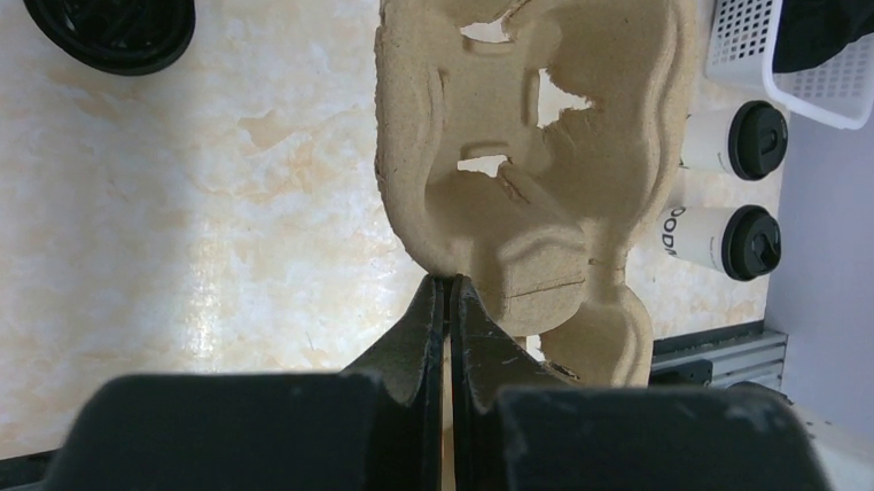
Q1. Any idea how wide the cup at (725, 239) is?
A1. 2.8 in

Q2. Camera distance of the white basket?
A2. The white basket sits about 27.7 in away.

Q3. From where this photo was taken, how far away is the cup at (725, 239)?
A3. 21.7 in, roughly.

